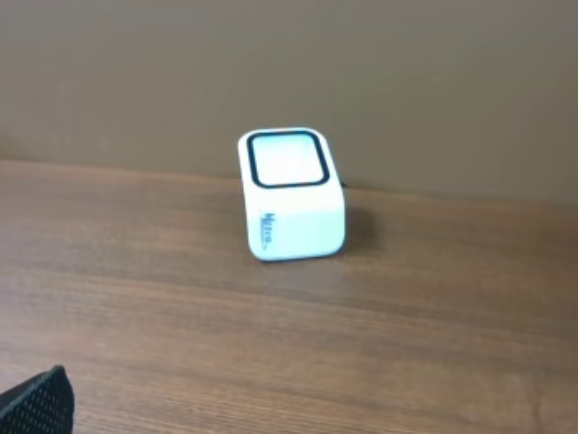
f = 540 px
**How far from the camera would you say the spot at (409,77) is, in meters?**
It's 0.560 m away.

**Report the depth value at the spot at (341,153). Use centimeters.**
Estimated at 62.1 cm.

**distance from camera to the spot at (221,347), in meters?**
Its depth is about 0.391 m.

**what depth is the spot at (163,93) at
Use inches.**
Roughly 25.4 in from the viewpoint.

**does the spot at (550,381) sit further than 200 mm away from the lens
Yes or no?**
yes

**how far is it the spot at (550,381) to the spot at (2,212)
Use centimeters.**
Roughly 55.1 cm.

